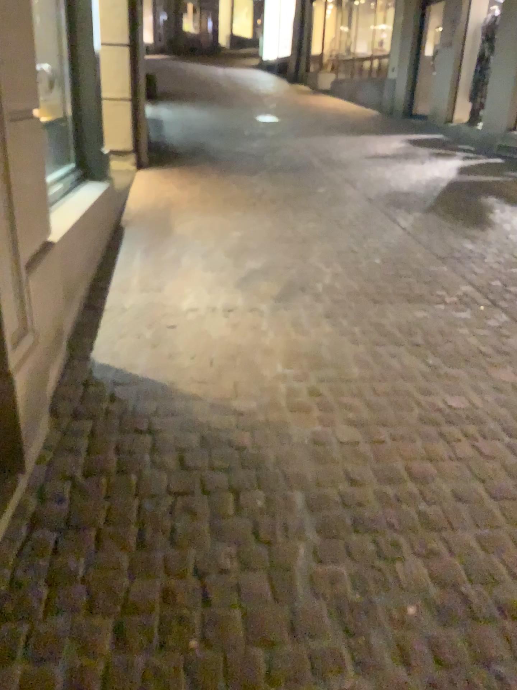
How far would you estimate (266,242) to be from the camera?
4141 mm

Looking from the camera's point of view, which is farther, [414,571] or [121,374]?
[121,374]

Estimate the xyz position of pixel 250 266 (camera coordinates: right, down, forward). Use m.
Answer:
(-0.04, -0.45, 3.70)

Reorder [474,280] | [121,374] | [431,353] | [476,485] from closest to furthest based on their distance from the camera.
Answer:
[476,485], [121,374], [431,353], [474,280]

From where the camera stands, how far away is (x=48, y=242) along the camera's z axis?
2143mm

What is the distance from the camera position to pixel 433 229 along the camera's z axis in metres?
4.75

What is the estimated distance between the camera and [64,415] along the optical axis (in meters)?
2.18

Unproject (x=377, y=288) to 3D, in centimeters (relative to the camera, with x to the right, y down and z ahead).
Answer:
(72, -30, 352)

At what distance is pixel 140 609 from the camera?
1472 mm

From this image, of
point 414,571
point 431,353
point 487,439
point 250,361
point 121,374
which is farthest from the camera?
point 431,353

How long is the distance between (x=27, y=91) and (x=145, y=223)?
258cm

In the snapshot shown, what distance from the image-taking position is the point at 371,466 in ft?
6.65

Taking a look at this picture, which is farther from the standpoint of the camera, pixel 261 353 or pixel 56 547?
pixel 261 353

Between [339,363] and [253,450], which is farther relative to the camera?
[339,363]

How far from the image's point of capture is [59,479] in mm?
1876

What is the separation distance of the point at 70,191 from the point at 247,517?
7.32 feet

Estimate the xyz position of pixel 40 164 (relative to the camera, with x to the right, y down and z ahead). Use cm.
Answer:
(-76, -61, 204)

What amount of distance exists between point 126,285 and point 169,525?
72.8 inches

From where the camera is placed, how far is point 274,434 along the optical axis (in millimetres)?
2172

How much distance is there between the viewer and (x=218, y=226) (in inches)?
173

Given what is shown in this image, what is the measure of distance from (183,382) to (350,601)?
1178 mm

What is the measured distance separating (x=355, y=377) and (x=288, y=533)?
0.99 m

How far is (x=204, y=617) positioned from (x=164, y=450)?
688mm
